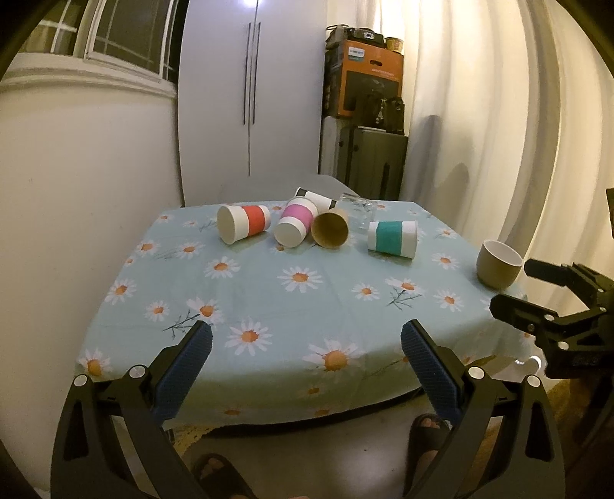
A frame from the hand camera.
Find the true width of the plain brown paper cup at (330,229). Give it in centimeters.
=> 7.1 cm
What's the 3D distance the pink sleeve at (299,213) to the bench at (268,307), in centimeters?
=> 20.1 cm
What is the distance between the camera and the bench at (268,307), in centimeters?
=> 31.0 cm
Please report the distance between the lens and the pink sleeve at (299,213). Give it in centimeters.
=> 43.9 cm
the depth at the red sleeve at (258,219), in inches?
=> 17.6 in
